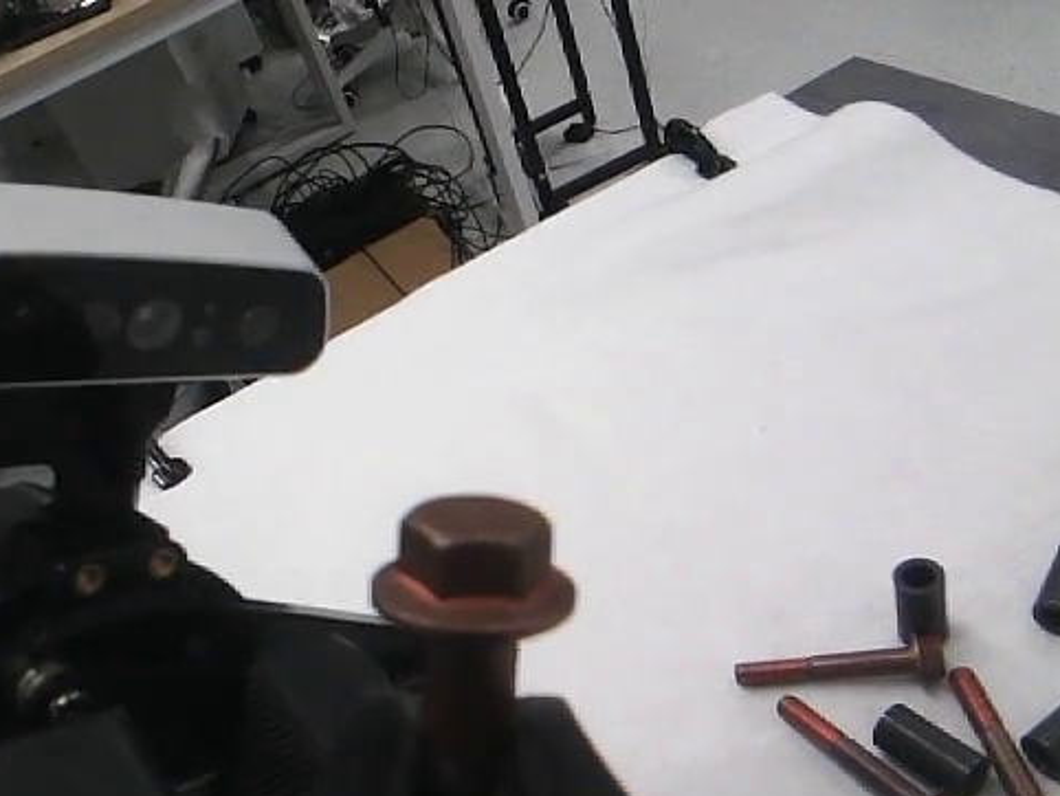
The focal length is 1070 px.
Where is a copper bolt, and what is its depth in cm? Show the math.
Location: (920, 660)
Edge pixels: (735, 666), (941, 659)
Size in pixels = √((941 - 735)² + (666 - 659)²) = 206 px
Physical size ≈ 7.3 cm
Depth = focal length · physical size / size in pixels = 1070 · 7.3 / 206 = 37.9 cm
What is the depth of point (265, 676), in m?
0.16
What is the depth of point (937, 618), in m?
0.39
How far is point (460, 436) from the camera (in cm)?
59.0
